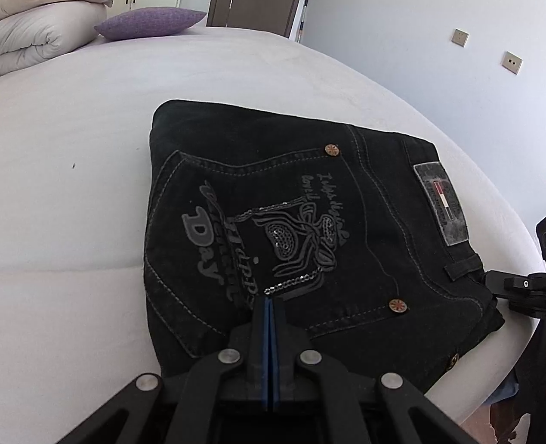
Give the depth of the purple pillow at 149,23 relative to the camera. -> 27.2 inches
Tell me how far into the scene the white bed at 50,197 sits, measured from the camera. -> 6.7 inches
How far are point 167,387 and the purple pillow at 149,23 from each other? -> 42.4 inches
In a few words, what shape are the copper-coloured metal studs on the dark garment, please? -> Small and round.
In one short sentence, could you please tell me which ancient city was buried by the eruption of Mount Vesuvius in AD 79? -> Pompeii was buried by that eruption.
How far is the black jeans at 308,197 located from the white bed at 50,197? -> 8.4 inches
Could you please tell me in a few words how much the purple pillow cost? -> Sorry, I can't tell its price.
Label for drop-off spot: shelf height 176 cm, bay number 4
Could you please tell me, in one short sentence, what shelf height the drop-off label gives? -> The label gives a shelf height of 176 cm.
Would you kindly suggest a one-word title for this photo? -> Jeans
